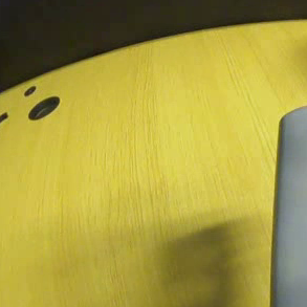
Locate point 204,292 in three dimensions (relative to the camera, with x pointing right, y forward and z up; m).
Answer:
(0.037, 0.255, -0.129)

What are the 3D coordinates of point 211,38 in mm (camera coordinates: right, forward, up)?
(73, 543, 221)

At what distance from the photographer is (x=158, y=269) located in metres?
0.28

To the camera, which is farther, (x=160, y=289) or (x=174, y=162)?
(x=174, y=162)

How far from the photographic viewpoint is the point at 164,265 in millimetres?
283

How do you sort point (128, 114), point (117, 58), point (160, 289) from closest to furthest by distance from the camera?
point (160, 289) → point (128, 114) → point (117, 58)

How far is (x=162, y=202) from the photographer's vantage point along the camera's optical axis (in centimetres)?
32.9

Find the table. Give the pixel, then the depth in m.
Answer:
(97,252), 0.314 m

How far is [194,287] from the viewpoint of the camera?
0.26m

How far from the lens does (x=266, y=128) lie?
0.36 meters

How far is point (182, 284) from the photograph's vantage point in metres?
0.27

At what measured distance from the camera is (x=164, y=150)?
0.38 meters

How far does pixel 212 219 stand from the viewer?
30.0cm

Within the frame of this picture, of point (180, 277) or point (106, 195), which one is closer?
point (180, 277)

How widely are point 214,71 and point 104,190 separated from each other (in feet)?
0.78

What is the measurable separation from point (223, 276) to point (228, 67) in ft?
1.09

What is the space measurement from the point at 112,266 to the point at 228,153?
0.17m

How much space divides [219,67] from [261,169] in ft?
0.71
